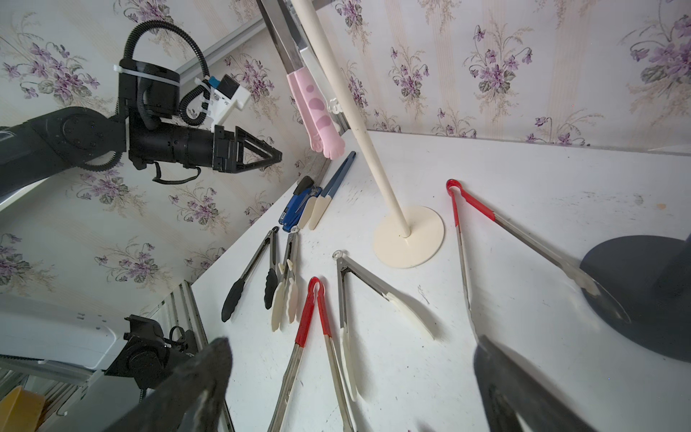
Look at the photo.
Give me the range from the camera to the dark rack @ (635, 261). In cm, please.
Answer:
30 cm, roughly.
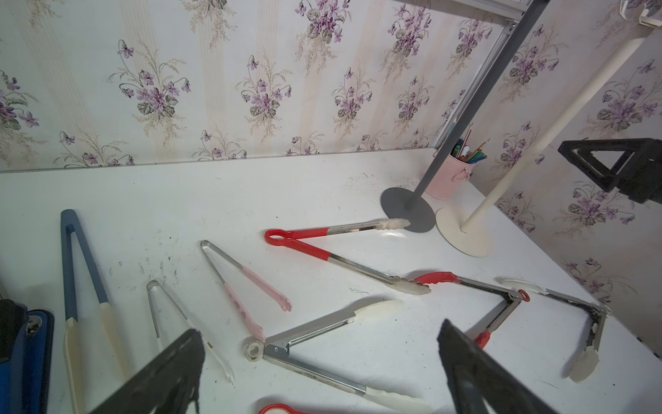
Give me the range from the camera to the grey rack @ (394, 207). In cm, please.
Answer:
59 cm, roughly.
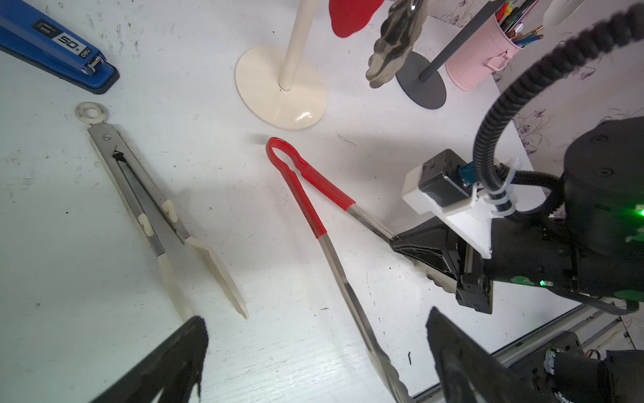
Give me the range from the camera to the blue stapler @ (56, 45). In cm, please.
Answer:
21 cm, roughly.
